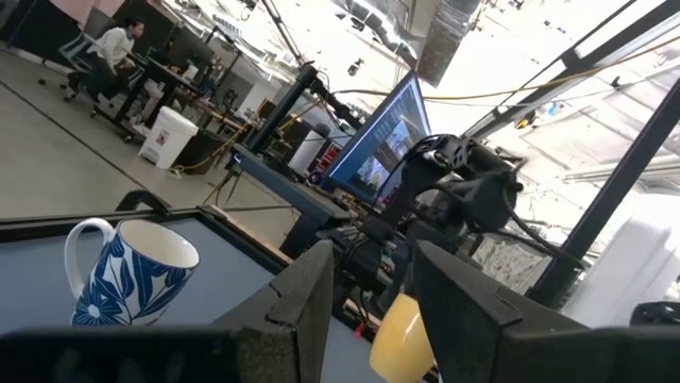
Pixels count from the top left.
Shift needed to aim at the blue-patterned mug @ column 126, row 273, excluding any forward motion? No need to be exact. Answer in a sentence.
Pointing the fingers straight at the blue-patterned mug @ column 126, row 273 calls for a shift of 19 cm left and 10 cm down.
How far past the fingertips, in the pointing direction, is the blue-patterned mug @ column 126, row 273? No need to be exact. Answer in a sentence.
Projected onto the approach axis, the distance from the fingertips to the blue-patterned mug @ column 126, row 273 comes to 15 cm.
